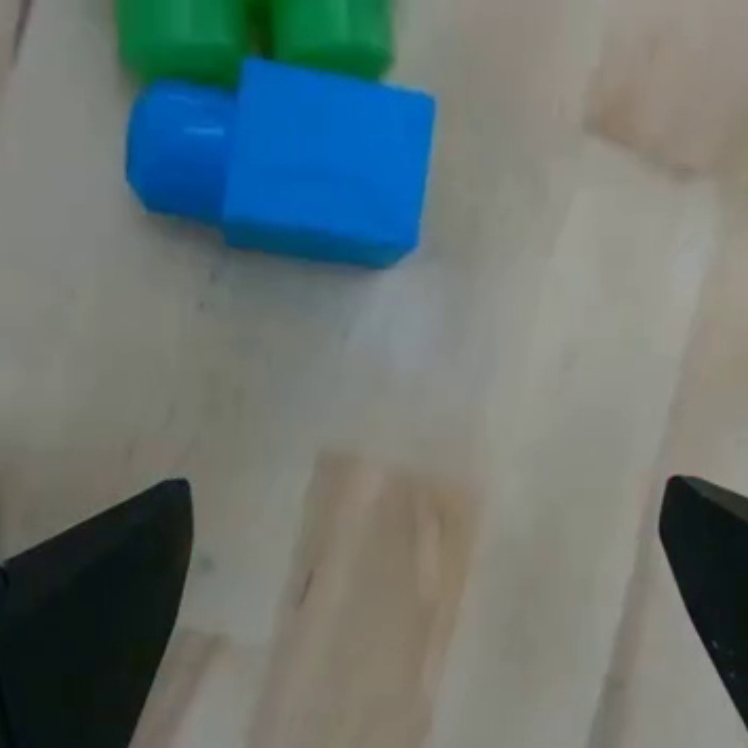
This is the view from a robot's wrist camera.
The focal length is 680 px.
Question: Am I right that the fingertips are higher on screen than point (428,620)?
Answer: yes

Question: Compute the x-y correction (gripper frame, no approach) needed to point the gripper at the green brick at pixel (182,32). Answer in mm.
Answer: left 47 millimetres / up 75 millimetres

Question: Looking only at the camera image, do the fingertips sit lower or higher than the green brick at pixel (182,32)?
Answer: lower

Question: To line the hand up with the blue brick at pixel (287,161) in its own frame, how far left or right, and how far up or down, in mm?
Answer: left 26 millimetres / up 51 millimetres

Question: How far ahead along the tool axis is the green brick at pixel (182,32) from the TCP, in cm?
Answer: around 4.9 centimetres

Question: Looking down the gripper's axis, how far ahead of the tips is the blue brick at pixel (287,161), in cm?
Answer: around 4.1 centimetres

